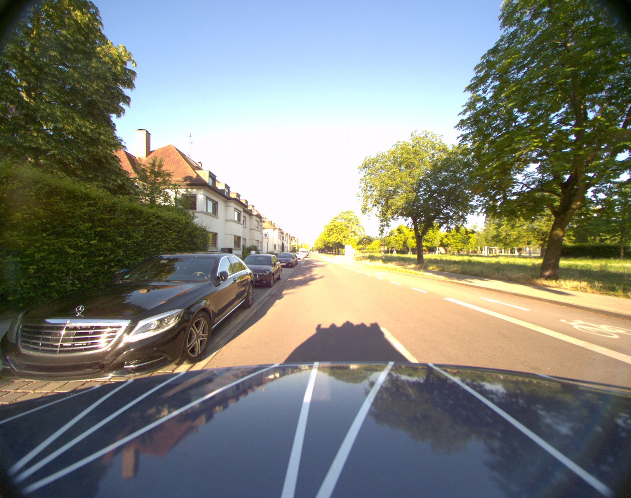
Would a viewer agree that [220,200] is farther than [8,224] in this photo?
Yes

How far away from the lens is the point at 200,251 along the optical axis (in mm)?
11507

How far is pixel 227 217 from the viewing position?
76.5 feet

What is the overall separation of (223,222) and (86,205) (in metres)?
17.5

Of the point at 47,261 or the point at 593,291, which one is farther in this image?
the point at 593,291

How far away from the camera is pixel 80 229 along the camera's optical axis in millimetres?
5491

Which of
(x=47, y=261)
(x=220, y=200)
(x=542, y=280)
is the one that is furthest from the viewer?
(x=220, y=200)

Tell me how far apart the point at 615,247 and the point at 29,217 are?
168ft

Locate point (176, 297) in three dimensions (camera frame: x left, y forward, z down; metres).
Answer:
(2.14, 3.37, 0.70)

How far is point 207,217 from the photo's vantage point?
19.3m

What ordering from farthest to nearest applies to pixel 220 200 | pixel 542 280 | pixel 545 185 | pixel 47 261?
1. pixel 220 200
2. pixel 545 185
3. pixel 542 280
4. pixel 47 261

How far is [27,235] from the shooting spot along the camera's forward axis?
448 cm

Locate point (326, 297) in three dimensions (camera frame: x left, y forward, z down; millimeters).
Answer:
(-344, 7913, 1659)

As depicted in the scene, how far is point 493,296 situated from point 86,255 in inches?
477

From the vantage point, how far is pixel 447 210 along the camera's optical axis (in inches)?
648

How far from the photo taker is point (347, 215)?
55227 millimetres

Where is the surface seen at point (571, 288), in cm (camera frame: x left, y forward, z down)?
(-865, 751, 125)

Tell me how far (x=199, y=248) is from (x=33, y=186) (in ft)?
21.7

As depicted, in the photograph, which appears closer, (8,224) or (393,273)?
(8,224)

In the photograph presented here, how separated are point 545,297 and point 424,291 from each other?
3.29 metres

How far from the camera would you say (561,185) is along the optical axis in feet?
27.9

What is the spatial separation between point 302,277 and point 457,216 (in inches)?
484

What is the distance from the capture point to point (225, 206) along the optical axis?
2321cm
